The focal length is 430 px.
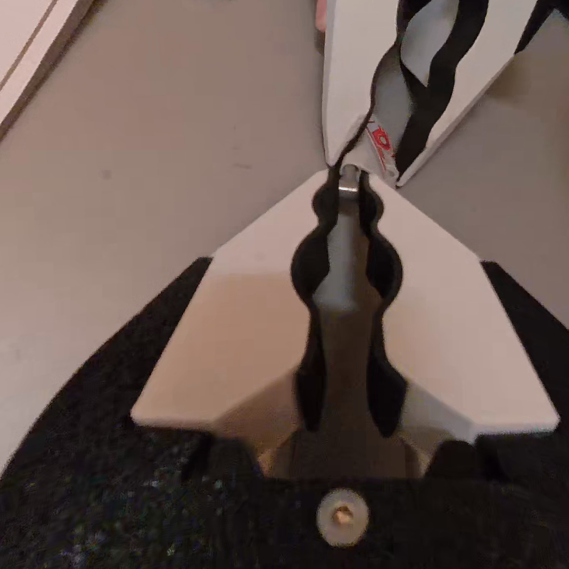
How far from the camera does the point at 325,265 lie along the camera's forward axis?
108 millimetres

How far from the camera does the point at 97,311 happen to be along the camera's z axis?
5.32 inches

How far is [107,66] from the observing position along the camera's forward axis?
0.147 meters

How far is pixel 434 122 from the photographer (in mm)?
144

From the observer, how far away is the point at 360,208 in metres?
0.123

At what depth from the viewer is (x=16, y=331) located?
0.130m

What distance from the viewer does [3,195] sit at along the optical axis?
13.4 centimetres

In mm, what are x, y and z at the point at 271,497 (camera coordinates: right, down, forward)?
(-1, 25, 57)

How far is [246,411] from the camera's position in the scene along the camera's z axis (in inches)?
2.78

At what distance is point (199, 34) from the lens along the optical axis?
15.8 centimetres
